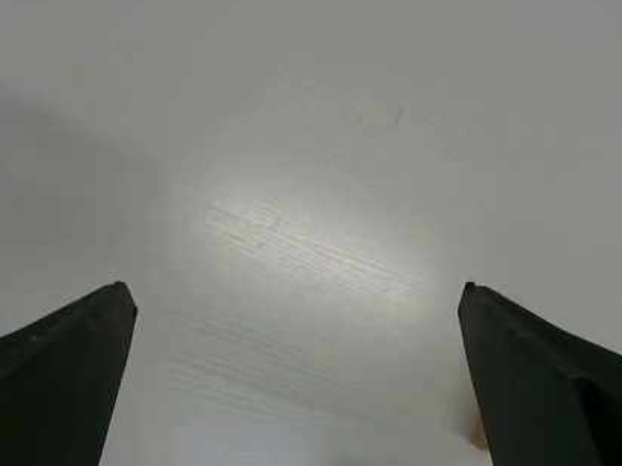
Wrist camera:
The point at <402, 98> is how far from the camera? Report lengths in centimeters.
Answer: Approximately 41.0 centimeters.
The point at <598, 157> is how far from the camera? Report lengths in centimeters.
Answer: Approximately 47.7 centimeters.
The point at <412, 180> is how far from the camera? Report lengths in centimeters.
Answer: Approximately 42.1 centimeters.
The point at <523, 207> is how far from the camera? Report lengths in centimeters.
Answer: Approximately 45.7 centimeters.
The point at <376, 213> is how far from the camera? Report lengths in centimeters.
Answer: Approximately 41.5 centimeters.
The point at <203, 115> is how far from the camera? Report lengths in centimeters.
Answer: Approximately 36.6 centimeters.
